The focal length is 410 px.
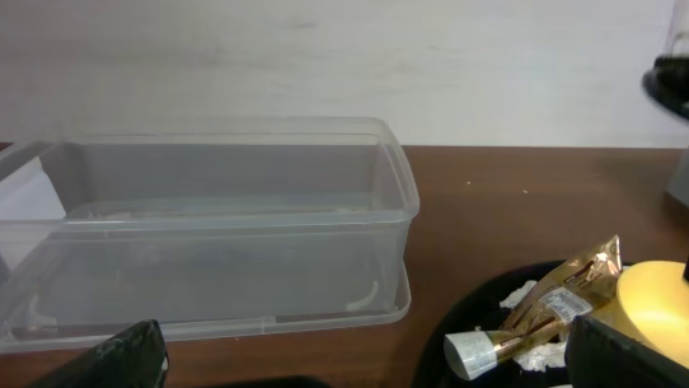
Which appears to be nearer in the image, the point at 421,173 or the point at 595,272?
the point at 595,272

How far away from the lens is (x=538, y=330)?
0.890 feet

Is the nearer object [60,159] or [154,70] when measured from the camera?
[60,159]

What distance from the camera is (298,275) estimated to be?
0.301 meters

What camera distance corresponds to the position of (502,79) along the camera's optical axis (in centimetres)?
58.9

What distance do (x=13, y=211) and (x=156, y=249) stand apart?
15.6 centimetres

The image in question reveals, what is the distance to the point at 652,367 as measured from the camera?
0.066 meters

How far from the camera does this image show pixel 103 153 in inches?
17.02

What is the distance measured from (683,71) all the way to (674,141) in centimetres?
57.6

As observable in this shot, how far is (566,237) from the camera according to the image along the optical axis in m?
0.427

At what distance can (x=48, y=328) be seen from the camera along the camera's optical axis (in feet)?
1.027

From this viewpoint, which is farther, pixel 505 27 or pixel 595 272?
pixel 505 27

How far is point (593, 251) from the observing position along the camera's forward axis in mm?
318

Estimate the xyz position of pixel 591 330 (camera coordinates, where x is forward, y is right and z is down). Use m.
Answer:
(0.083, 0.052, 0.028)

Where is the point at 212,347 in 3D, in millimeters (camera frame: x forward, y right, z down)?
(300, -94, 110)

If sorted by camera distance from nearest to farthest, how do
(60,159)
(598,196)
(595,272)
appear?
(595,272) < (60,159) < (598,196)

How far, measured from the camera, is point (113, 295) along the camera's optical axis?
0.302m

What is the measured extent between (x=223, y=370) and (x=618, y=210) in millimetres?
471

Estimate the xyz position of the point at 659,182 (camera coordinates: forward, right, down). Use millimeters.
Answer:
(549, 442, -16)

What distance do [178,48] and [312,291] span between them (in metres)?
0.415

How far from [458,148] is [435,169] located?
94mm

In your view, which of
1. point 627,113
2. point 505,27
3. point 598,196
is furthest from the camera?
point 627,113

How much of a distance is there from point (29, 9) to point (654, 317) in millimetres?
750
